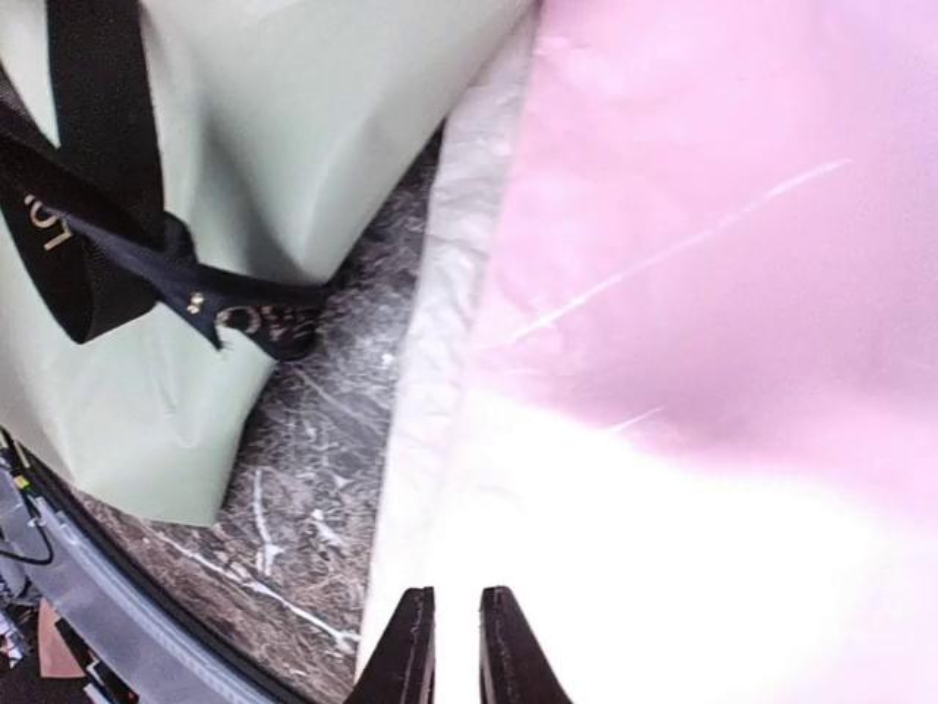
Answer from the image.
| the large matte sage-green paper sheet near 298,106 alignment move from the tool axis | Left by 3 cm, then up by 9 cm |
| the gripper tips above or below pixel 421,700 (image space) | Above |
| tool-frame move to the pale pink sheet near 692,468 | Right by 6 cm, then up by 1 cm, then forward by 3 cm |
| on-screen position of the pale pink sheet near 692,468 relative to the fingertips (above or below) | Above |
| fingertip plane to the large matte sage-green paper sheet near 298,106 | 4 cm |
